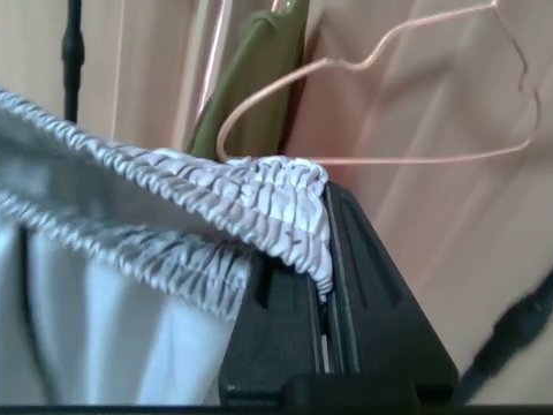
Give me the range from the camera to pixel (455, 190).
roughly 472 mm
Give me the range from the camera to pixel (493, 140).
roughly 427 mm
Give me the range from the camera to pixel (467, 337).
roughly 551 mm
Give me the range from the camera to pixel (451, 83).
roughly 427 mm
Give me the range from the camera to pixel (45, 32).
roughly 710 mm
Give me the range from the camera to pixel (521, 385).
roughly 547 mm
